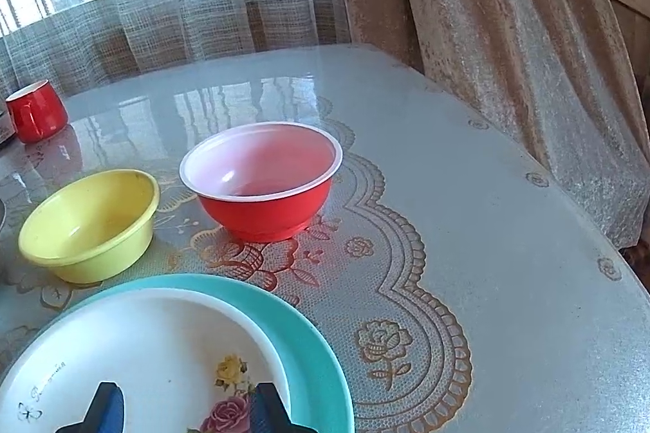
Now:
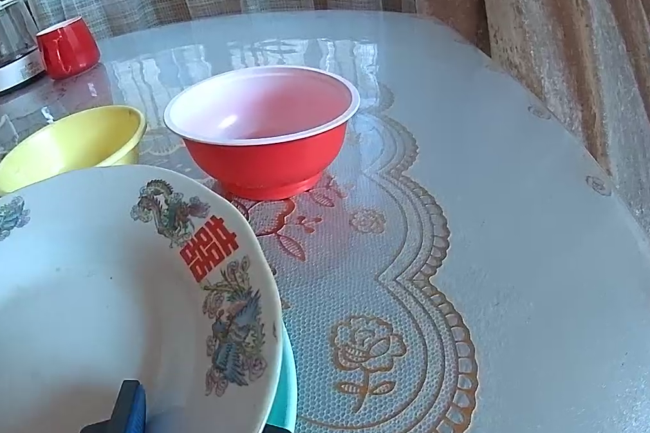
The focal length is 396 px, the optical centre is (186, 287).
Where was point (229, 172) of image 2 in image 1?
[241, 223]
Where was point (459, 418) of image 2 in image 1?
[462, 379]
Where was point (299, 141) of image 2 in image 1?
[302, 193]
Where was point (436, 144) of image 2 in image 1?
[398, 172]
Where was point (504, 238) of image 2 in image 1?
[466, 241]
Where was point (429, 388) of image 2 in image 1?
[436, 363]
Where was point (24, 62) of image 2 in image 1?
out of view
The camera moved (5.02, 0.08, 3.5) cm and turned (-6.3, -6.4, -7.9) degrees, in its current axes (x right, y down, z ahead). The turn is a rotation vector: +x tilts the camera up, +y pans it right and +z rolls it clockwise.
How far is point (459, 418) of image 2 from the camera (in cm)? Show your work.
Same point in image 1: (462, 379)
Lens distortion: too large to triangulate
Depth by eye ≈ 12.0 cm
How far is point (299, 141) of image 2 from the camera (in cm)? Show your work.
Same point in image 1: (302, 193)
Lens distortion: too large to triangulate
Depth by eye ≈ 17.3 cm
